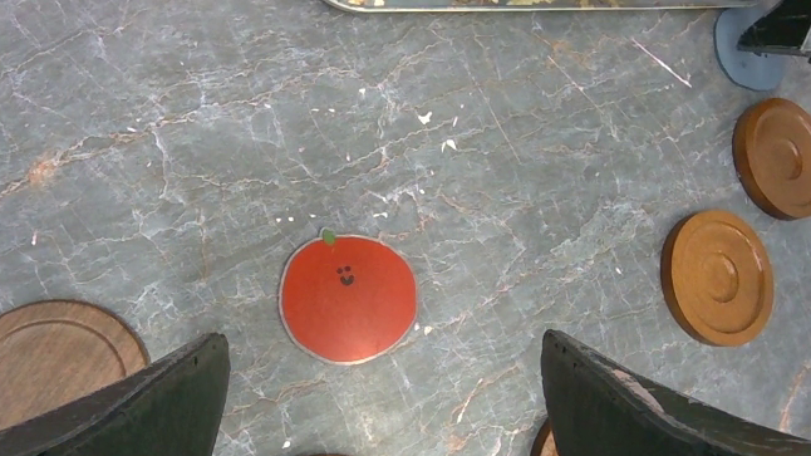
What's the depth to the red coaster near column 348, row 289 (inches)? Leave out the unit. 13.2
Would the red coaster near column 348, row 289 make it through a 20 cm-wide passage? Yep
